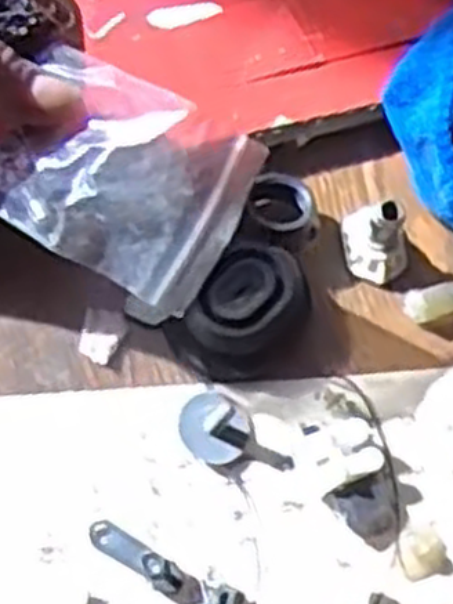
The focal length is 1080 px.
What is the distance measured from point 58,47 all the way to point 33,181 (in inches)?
1.62

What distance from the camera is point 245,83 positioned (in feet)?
1.301

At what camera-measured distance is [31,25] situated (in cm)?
31.9

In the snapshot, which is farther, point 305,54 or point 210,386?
point 305,54

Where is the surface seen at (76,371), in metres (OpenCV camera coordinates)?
(-0.050, 0.023, 0.363)

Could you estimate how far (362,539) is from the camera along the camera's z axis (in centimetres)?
34.7

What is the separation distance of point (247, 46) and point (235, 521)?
17.4 centimetres

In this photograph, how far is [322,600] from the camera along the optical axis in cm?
34.4

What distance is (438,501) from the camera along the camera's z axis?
14.14 inches

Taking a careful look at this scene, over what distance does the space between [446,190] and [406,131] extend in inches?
1.00

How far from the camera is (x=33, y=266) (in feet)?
1.390

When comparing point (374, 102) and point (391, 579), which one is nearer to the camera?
point (391, 579)

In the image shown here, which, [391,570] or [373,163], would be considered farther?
[373,163]

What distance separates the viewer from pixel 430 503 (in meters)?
0.358

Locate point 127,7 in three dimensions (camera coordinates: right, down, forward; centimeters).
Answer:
(-3.8, -11.2, 40.9)

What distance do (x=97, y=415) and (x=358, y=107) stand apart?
0.487ft

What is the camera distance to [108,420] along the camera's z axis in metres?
0.354

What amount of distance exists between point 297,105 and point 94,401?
0.131 metres

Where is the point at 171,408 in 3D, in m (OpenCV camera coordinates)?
(-0.018, 0.035, 0.357)

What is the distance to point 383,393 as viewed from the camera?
372mm

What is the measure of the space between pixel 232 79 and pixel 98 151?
9.4cm
